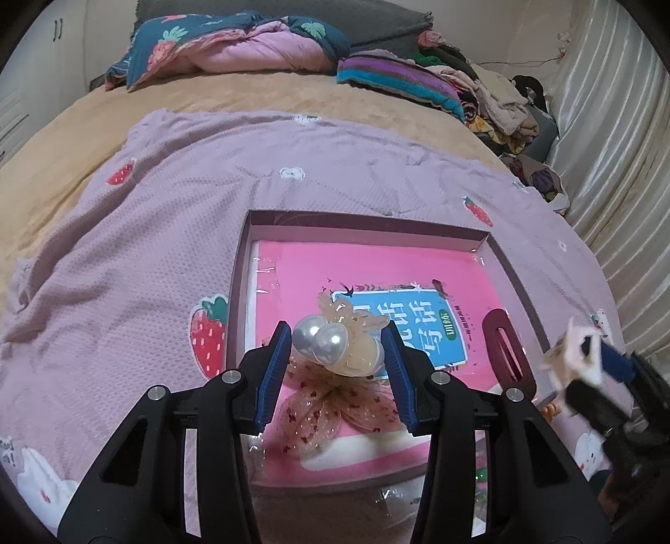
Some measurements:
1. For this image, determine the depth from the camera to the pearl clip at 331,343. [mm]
About 100 millimeters.
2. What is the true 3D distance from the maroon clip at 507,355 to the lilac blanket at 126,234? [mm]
About 400 millimeters.
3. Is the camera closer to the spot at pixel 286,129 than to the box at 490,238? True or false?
False.
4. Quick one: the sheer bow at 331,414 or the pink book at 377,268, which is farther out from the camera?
The pink book.
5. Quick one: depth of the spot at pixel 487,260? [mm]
About 303 millimeters.
